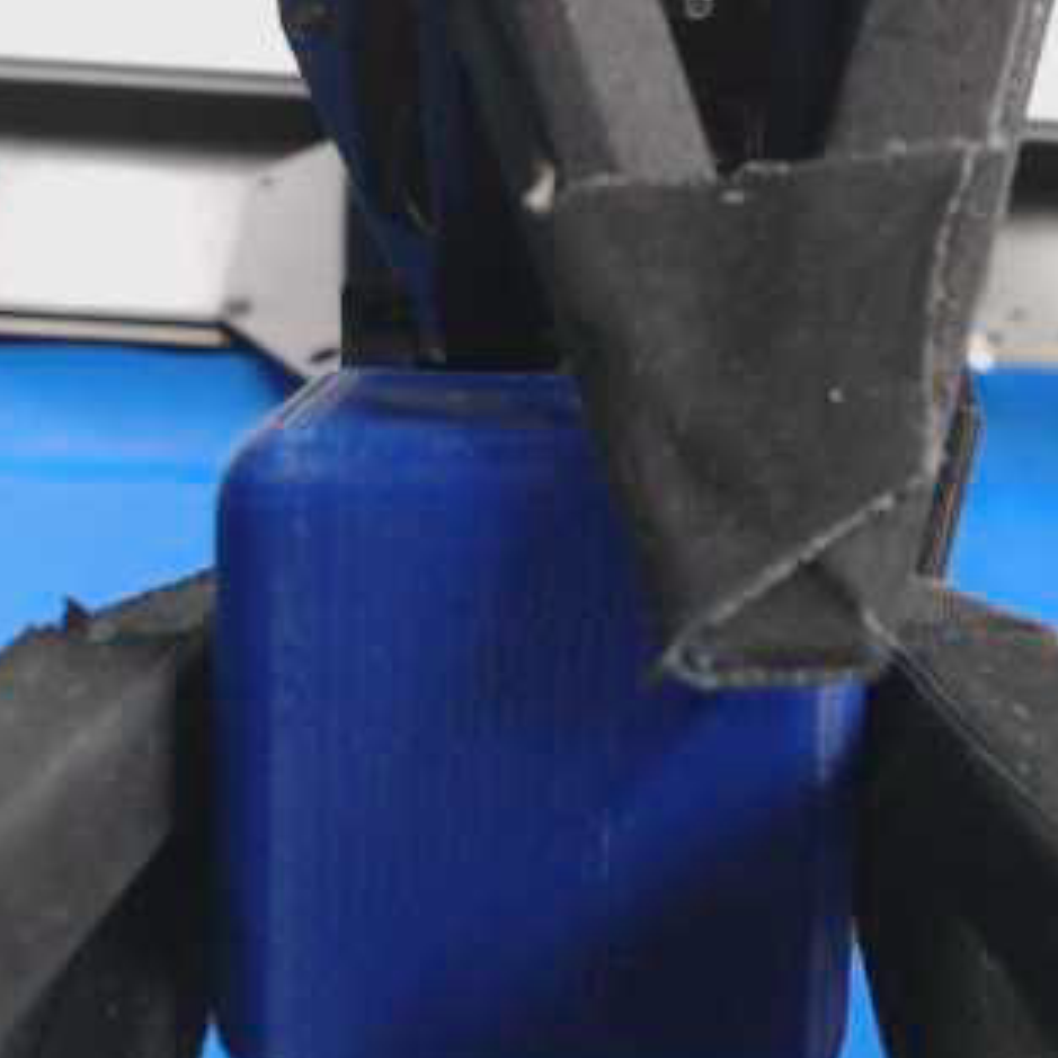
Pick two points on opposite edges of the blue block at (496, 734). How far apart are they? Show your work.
True span ≈ 3.9 cm
Opposite edges: (221, 727), (853, 744)
Apparent span = √((853 − 221)² + (744 − 727)²) = 632 px
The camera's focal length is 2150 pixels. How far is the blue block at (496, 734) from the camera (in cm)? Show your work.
Distance from the camera = focal length × true span / apparent span = 2150 × 3.9 / 632 = 13.3 cm
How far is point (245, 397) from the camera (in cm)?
66.7
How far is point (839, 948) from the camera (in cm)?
13.5
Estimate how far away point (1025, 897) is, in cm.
10.3
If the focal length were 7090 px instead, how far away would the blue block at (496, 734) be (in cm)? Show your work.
Distance from the camera = focal length × true span / apparent span = 7090 × 3.9 / 632 = 43.8 cm
